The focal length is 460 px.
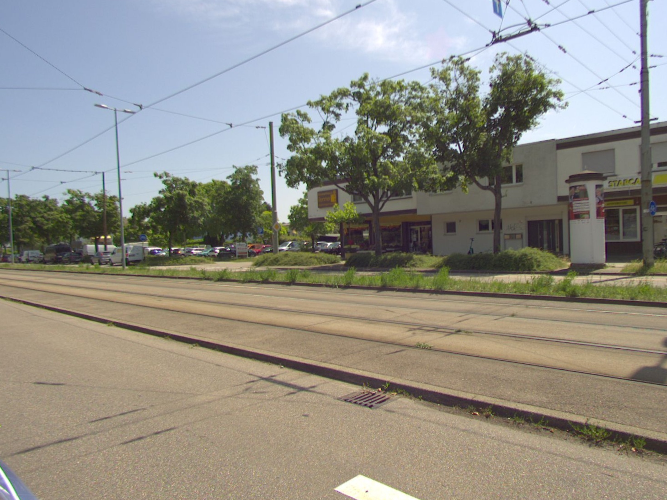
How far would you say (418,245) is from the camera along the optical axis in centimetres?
3610

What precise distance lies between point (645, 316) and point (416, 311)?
14.0 ft

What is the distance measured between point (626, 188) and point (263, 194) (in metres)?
35.4

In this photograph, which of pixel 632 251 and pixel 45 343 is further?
pixel 632 251

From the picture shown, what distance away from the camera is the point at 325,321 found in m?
8.83

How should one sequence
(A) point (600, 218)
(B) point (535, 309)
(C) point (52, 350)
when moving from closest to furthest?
(C) point (52, 350), (B) point (535, 309), (A) point (600, 218)

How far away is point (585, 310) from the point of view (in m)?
8.90

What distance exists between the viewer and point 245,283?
60.1 feet

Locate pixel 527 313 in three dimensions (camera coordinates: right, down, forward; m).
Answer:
(3.83, 1.23, 8.76)

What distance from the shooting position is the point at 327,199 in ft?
130

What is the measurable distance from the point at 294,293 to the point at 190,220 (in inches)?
1379

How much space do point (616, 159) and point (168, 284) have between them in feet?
78.3

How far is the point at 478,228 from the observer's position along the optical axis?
32.1 metres

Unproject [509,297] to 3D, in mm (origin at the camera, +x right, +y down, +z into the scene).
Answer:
(4246, 1121, 10746)

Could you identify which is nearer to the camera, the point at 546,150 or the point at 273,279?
the point at 273,279

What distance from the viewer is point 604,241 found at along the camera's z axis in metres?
18.9

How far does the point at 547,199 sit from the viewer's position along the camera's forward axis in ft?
87.1

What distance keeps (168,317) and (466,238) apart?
25929 mm

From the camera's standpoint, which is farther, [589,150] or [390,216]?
[390,216]

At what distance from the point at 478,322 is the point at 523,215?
24.0 meters

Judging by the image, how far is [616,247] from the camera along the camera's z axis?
84.6 ft

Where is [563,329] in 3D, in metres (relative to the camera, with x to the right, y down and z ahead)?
(3.62, 1.22, 6.95)

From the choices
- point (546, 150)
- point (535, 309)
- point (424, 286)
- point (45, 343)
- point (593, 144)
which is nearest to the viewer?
point (45, 343)
